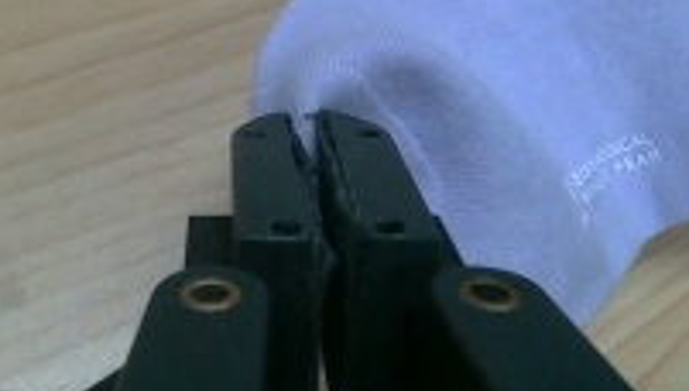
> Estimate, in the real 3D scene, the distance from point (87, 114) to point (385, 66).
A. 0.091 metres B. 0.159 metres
A
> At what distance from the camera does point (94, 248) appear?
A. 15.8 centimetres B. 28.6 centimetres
A
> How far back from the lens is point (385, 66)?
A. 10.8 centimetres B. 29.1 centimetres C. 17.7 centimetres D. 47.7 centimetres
A
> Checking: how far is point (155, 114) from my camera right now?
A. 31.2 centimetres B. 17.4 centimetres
B
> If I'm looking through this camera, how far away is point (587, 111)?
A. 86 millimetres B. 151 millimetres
B
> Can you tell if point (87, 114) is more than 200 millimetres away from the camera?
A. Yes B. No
B
